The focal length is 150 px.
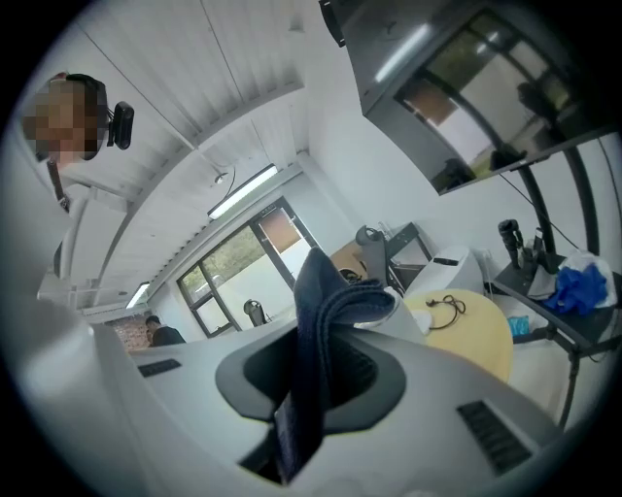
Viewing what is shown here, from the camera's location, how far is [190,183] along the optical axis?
5.043 ft

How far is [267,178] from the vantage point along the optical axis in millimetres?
1912

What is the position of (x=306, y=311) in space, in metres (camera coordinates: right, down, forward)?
(-0.005, 0.044, 0.092)

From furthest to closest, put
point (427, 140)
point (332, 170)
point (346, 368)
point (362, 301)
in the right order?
point (332, 170)
point (427, 140)
point (362, 301)
point (346, 368)

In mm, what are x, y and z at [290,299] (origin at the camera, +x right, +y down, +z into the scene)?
(-468, 1085, 2788)

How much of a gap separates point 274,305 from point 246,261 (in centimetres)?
107.7

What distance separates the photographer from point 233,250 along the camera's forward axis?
2899 millimetres

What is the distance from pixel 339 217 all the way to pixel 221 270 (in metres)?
2.731

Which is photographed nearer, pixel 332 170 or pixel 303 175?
pixel 332 170

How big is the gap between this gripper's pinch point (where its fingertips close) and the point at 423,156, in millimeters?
857

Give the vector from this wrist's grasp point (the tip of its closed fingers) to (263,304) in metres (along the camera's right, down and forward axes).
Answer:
(-1.014, 1.164, 2.681)

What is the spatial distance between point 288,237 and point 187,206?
1.876 meters

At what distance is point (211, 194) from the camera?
1.982 m

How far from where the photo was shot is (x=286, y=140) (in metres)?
1.966

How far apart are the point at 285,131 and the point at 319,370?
2.481 m

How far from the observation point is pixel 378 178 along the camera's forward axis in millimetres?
1325

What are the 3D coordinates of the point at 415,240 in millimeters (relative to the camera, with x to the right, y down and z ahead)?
(1038, -51, 1310)

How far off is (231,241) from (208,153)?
191.3 cm

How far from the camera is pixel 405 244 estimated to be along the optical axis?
4.121ft

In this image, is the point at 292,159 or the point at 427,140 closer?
the point at 427,140

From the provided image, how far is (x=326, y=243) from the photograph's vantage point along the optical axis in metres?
2.627

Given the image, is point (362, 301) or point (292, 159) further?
point (292, 159)

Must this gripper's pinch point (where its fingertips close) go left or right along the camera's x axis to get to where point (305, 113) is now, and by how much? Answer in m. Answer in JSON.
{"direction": "left", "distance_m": 0.105}

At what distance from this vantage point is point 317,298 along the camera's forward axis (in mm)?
97

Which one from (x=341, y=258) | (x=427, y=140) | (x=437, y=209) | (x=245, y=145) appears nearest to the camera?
(x=427, y=140)

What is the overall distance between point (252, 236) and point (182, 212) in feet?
4.583

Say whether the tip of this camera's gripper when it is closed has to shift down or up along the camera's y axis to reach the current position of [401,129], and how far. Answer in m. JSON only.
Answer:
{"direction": "up", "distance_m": 0.612}
